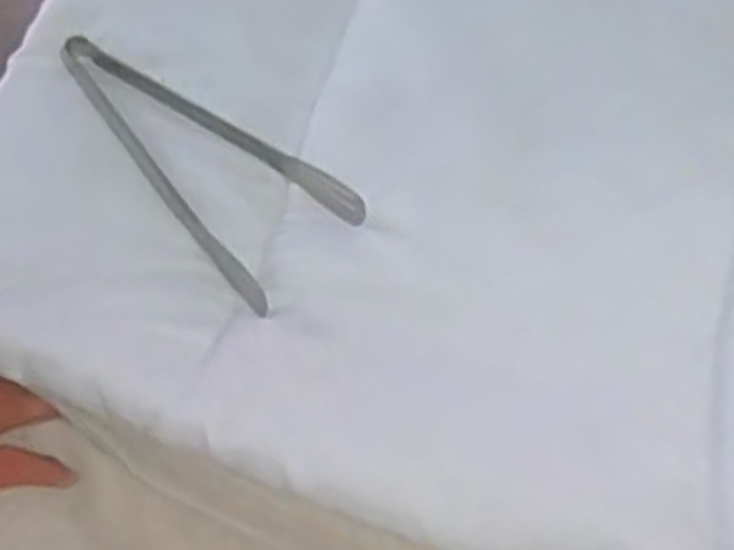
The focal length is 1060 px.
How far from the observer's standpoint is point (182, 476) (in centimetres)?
63.8

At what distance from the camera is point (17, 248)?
0.643 meters

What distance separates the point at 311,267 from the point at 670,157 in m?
0.270

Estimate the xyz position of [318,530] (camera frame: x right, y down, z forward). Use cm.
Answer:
(-3.0, 14.8, 64.0)

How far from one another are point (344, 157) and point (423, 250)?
85mm

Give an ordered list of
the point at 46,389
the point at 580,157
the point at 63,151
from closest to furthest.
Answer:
1. the point at 46,389
2. the point at 63,151
3. the point at 580,157

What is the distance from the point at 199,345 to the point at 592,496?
0.776 feet

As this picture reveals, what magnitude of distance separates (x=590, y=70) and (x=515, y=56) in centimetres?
5.4

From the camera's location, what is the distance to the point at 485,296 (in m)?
0.693

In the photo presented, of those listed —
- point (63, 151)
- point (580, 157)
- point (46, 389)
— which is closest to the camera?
point (46, 389)

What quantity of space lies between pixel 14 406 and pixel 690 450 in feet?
1.286

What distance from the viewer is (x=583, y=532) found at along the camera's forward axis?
2.036 ft

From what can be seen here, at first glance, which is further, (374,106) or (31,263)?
(374,106)

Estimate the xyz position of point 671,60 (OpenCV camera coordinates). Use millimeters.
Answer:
(221, -160, 808)

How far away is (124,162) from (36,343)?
150 millimetres

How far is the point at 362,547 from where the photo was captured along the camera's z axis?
63.9 cm

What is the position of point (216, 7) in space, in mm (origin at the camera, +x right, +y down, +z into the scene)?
(-110, -198, 761)

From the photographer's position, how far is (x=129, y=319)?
631 millimetres

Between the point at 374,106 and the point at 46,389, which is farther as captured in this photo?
the point at 374,106

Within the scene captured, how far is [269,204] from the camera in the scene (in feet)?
2.307

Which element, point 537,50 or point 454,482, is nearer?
point 454,482

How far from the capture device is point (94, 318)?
2.054ft

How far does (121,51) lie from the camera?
28.61 inches
